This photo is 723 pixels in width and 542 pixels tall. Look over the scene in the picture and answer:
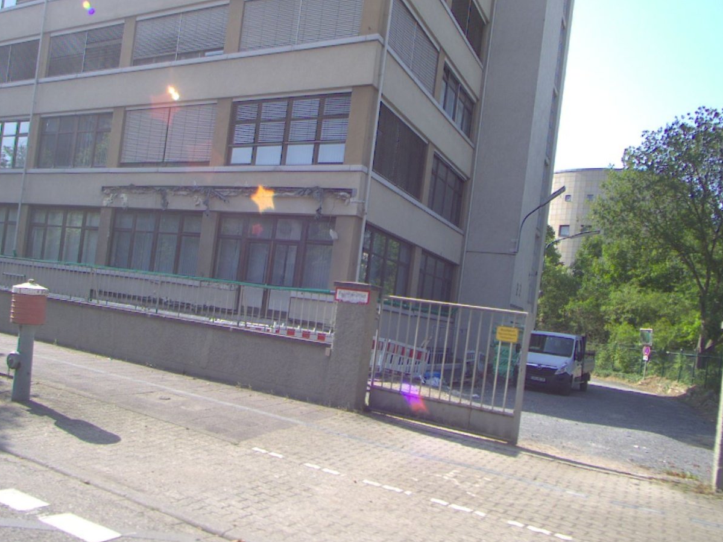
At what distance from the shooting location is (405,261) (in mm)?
25045

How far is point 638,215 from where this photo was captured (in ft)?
109

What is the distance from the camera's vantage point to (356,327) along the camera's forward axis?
360 inches

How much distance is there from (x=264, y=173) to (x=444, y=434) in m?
14.9

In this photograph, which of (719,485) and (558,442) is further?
(558,442)

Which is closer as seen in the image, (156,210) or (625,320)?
(156,210)

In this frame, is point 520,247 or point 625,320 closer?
point 520,247

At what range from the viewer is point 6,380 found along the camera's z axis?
27.0 feet

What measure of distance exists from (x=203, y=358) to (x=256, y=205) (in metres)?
11.7

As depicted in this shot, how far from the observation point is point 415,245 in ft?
81.0

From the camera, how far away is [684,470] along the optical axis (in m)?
8.54

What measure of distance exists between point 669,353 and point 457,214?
15.2 metres

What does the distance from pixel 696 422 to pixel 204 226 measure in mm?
17892

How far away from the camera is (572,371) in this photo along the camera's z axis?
22208mm

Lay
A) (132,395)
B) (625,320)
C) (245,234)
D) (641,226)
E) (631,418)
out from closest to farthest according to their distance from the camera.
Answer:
(132,395) < (631,418) < (245,234) < (641,226) < (625,320)

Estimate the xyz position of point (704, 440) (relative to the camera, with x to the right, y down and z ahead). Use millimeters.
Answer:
(7936, 3809, 14352)

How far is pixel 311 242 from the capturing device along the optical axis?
20.6 metres

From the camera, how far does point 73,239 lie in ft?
86.9

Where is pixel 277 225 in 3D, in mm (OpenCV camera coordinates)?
(-3077, -1556, 21371)

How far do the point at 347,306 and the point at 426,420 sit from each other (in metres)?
2.05

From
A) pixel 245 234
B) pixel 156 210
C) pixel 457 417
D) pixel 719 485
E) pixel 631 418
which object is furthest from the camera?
pixel 156 210

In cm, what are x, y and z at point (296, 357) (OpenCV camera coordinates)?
(-107, 135, 962)

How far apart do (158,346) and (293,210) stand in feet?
34.4
